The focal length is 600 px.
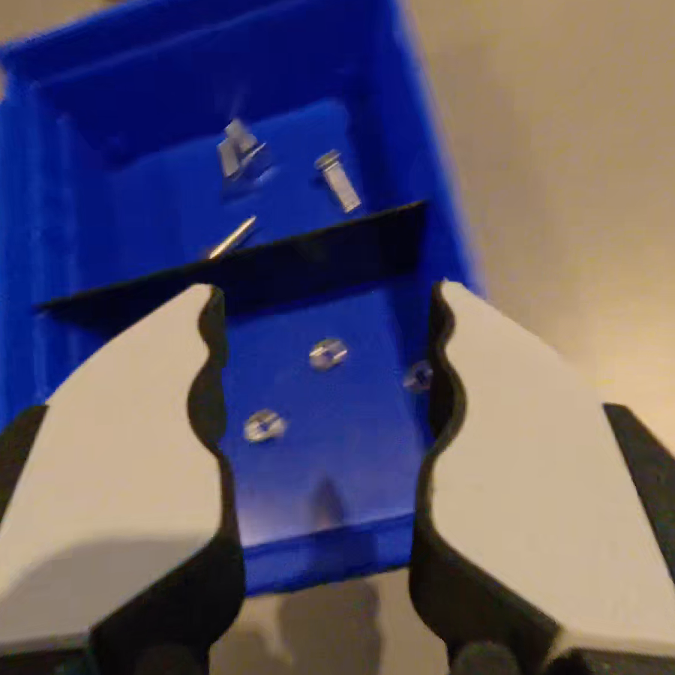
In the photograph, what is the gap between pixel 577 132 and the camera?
0.355 m

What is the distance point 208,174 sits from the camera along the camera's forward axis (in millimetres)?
393

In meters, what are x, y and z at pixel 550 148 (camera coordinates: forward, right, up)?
(0.355, 0.125, 0.110)

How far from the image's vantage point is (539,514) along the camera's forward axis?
76mm

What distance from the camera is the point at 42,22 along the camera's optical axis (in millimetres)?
464

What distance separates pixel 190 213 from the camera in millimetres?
388

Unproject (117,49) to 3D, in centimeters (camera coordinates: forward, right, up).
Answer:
(33.2, -12.0, 15.7)

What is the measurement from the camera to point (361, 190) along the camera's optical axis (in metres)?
0.367

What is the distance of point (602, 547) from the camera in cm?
7.2

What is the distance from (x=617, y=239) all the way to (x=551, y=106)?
0.306 feet

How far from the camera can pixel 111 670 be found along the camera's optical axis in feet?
0.207

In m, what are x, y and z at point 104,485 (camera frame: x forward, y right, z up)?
(0.079, -0.030, -0.020)

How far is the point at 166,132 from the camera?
1.283 ft
